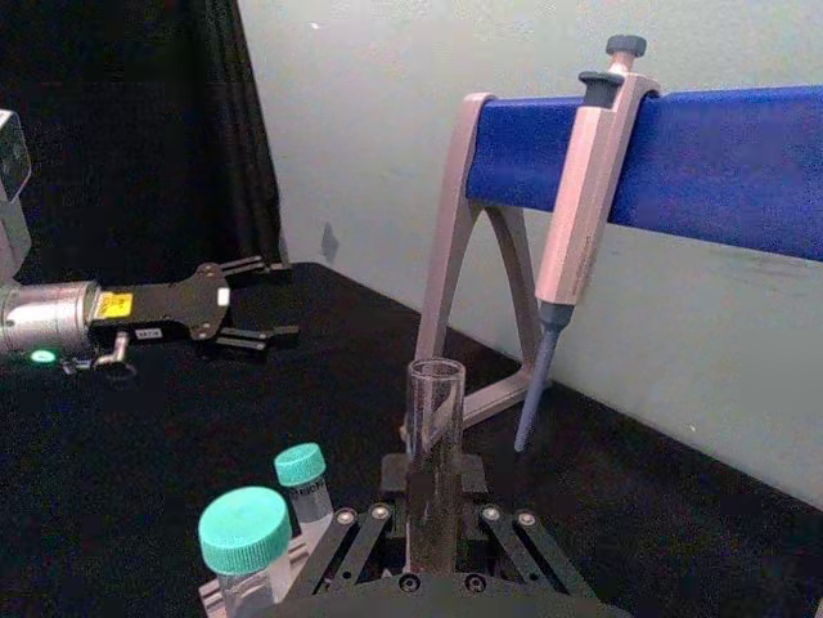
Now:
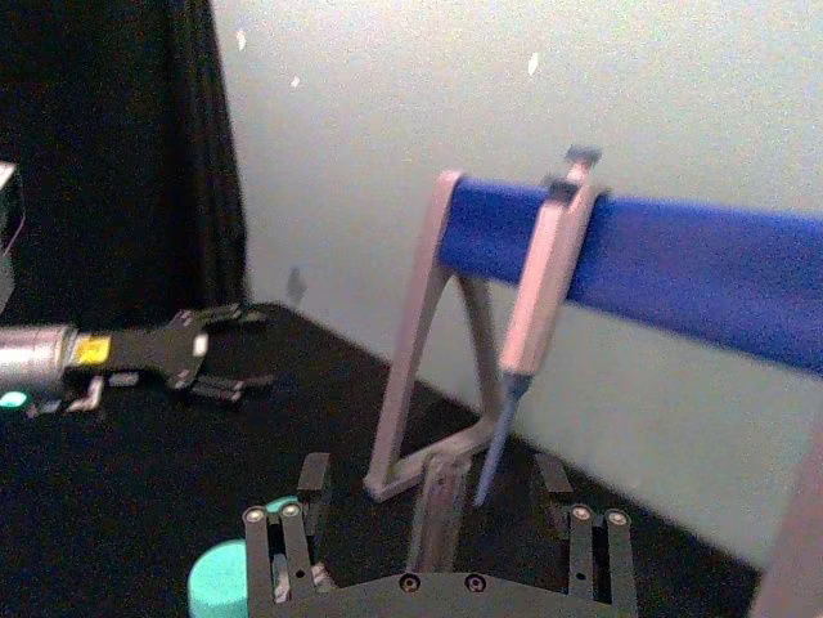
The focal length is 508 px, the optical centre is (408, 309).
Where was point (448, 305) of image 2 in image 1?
[483, 249]
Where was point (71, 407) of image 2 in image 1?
[98, 361]
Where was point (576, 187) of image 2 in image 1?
[619, 81]
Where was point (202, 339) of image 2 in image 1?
[225, 290]
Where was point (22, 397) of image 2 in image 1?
[52, 352]
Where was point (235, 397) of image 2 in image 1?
[260, 347]
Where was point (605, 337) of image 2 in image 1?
[656, 270]
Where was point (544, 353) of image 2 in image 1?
[586, 280]
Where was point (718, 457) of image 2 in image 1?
[790, 396]
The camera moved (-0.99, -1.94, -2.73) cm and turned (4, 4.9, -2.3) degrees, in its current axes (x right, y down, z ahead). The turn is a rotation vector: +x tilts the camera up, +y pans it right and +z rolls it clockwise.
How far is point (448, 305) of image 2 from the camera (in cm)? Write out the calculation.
Match in image 1: (483, 249)
Lens distortion: small
With the camera's turn undone = (483, 249) rotated by (-4, -4.9, 2.3) degrees = (440, 287)
Parallax in y = 287 − 305 = -18 px
Pixels from centre = 287 − 309 = -22 px
Depth = (focal length × move down − pixels from centre × move ahead) / parallax = (508 × (-1.94) − (-22) × (-2.73)) / (-18) = (-985.52 − 60.06) / (-18) = -1045.58 / (-18) = 58.1 cm
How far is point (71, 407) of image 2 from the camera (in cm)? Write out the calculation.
Match in image 1: (98, 361)
Lens distortion: small
With the camera's turn undone = (98, 361) rotated by (-4, -4.9, 2.3) degrees = (29, 387)
Parallax in x = 29 − 71 = -42 px
Pixels from centre = 29 − 408 = -379 px
Depth = (focal length × move right − pixels from centre × move ahead) / parallax = (508 × (-0.99) − (-379) × (-2.73)) / (-42) = (-502.92 − 1034.67) / (-42) = -1537.59 / (-42) = 36.6 cm
